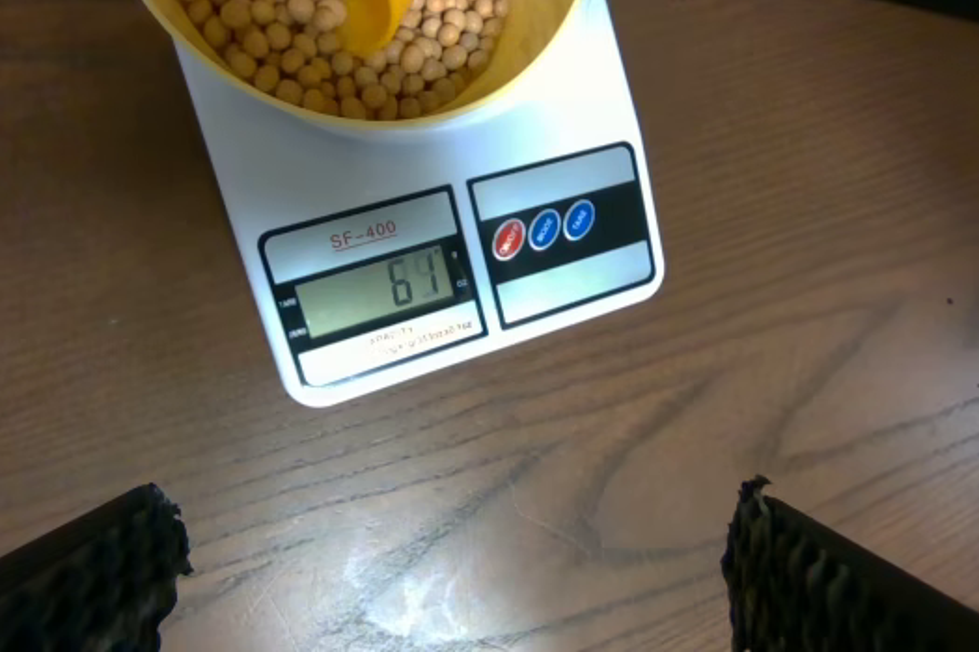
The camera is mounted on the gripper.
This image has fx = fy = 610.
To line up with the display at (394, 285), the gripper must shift left.
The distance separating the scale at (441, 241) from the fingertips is 13.1 centimeters.
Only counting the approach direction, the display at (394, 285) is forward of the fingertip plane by 12.2 centimeters.
